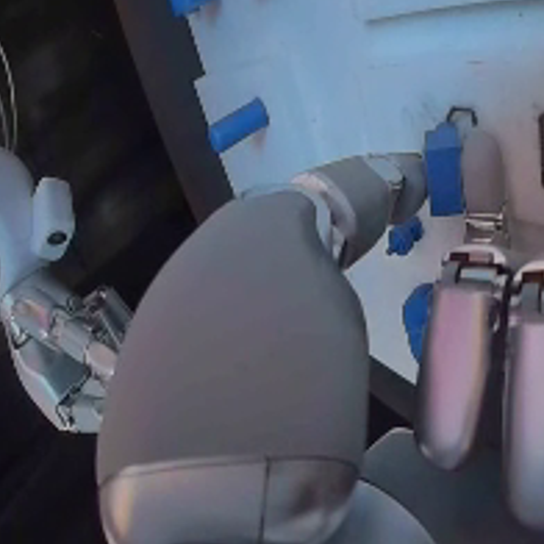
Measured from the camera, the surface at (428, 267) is 182 mm away.
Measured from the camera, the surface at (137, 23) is 416 mm away.
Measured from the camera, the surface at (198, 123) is 372 mm away.
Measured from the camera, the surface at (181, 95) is 379 mm away.
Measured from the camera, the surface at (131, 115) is 977 mm away.
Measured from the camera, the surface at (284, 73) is 199 mm away.
